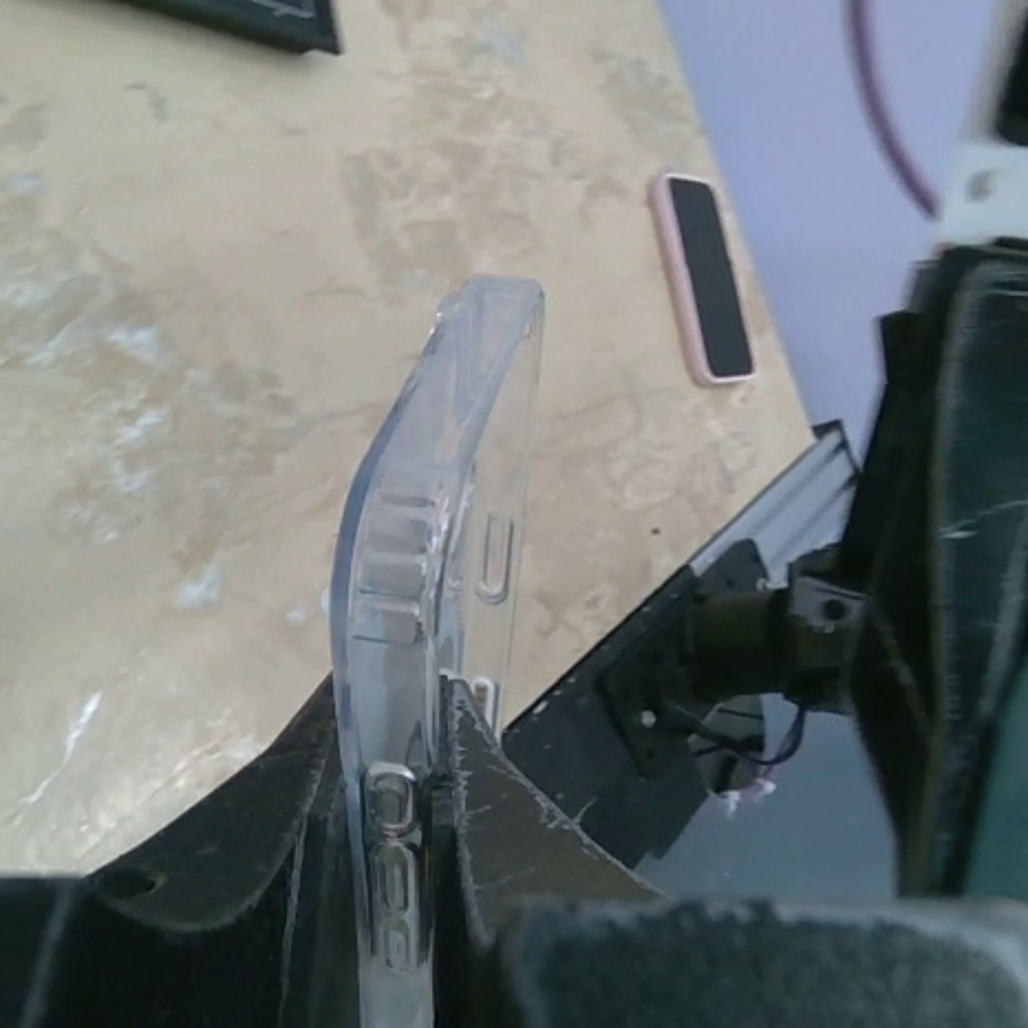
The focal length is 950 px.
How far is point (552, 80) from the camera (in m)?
0.607
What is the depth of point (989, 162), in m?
0.178
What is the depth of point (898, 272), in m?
0.710
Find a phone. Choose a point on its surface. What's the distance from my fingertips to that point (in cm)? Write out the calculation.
Where the fingertips would meet: pixel (400, 689), depth ≈ 14.8 cm
Phone: pixel (693, 239), depth ≈ 67.6 cm
Ahead = object depth - fingertip depth = 67.6 - 14.8 = 52.8 cm
Right of the fingertips ≈ 18.1 cm
Down from the fingertips ≈ -23.5 cm
Distance = √(ahead² + right² + down²) = √(52.8² + 18.1² + (-23.5)²) = 60.6 cm
